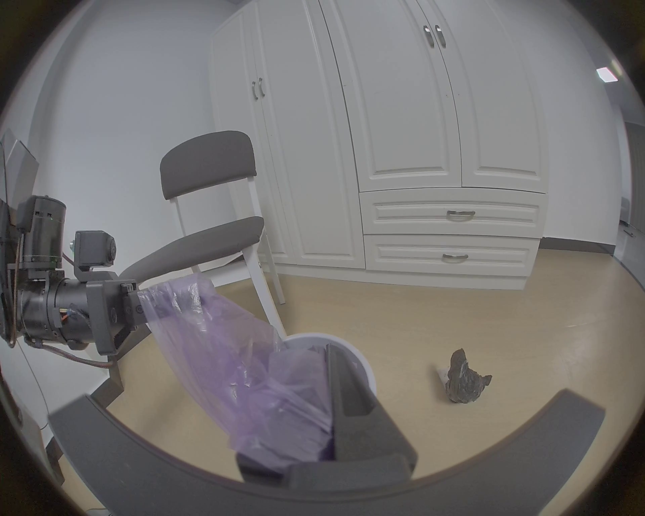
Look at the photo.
From the point at [307, 290], how far is the point at [295, 295], in centimeters? Round it. Just the number.
=> 7
From the point at [410, 395], how far is the point at [448, 359], in centimeters? Round it. Just the number.
=> 17
From the point at [247, 145], how far is the point at [168, 221], in centimeters? Round it. Just the number.
=> 67
the point at [410, 395] further than 16 centimeters from cam
Reply YES or NO.
=> YES
Estimate how far from the lens the point at [168, 221] is. (Unit: centimeters) Round it. Just the number.
=> 77
Tell me how far into the scene the point at [448, 359] sits, measured from the camera. (Unit: centimeters) Round it. Just the number.
=> 41
